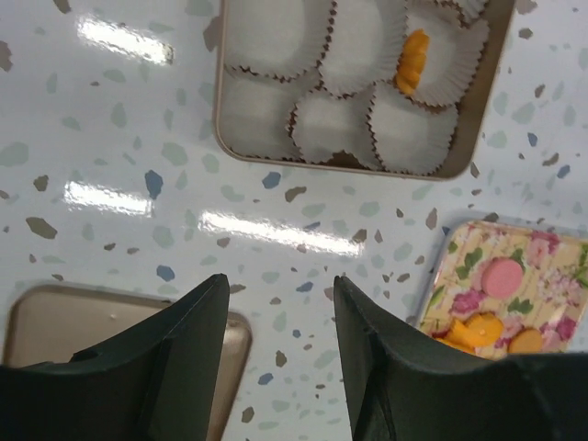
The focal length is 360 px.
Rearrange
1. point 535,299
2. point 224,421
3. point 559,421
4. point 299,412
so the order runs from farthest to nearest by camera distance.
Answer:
point 535,299 > point 299,412 > point 224,421 > point 559,421

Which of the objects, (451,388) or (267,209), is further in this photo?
(267,209)

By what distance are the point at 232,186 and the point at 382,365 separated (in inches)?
9.04

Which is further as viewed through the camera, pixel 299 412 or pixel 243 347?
pixel 299 412

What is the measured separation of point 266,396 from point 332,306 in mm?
114

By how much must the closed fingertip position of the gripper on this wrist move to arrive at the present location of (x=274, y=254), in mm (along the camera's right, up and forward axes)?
(-14, -3, 160)

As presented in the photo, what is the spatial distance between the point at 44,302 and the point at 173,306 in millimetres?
232

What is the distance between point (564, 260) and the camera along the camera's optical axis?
15.34 inches

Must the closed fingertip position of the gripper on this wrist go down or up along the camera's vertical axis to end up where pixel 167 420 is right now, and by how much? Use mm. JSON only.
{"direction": "down", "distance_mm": 19}

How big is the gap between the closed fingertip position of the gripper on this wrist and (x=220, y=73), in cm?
14.7

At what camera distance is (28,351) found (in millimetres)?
281

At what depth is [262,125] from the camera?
27.1 cm

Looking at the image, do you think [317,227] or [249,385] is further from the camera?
[249,385]

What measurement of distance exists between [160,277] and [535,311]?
0.401m

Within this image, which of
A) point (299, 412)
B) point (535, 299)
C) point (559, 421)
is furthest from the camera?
point (535, 299)

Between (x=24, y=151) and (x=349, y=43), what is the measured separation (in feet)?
0.789

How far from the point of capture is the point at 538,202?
14.14 inches

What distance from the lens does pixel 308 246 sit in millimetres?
313

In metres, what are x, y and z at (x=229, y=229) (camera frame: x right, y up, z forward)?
(-0.057, -0.005, 0.291)

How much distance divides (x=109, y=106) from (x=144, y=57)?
0.041 m

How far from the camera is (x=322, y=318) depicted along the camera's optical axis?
1.117 ft

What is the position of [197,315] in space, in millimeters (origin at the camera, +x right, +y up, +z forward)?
(-29, -26, 101)

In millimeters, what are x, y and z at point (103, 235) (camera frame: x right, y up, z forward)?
(-149, -9, 269)

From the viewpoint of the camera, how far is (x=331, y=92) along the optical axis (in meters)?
0.250

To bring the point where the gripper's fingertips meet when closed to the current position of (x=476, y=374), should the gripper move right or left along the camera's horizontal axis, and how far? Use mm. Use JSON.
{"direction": "right", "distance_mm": 28}

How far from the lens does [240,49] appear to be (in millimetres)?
250

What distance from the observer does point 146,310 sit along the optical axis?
11.54 inches
